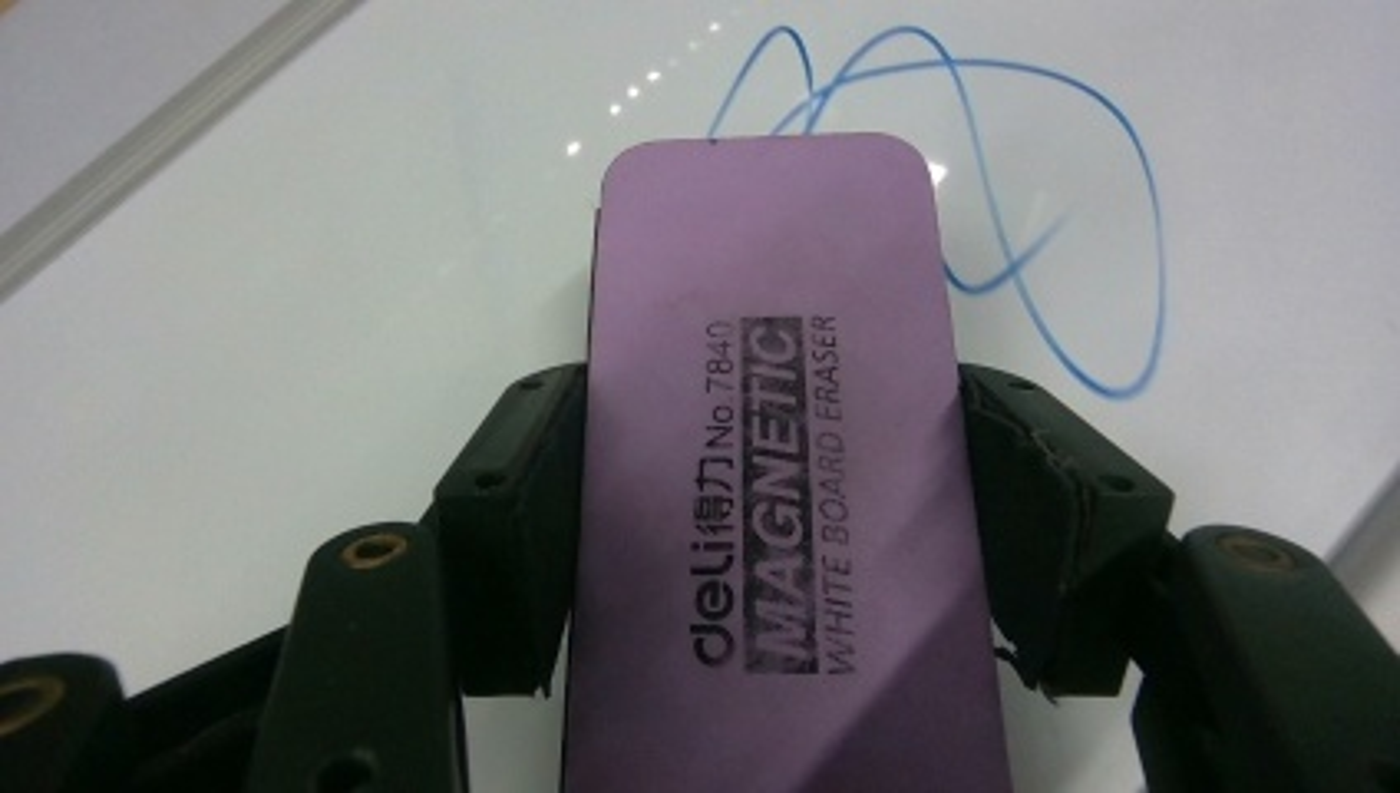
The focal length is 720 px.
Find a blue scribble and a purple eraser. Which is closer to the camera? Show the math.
Blue scribble: pixel (853, 74), depth ≈ 14.7 cm
Purple eraser: pixel (780, 639), depth ≈ 7.5 cm
Comparison: 7.5 < 14.7
Closer to the camera: purple eraser
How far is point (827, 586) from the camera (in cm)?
7.6
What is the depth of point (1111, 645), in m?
0.068
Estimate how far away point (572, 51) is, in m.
0.164
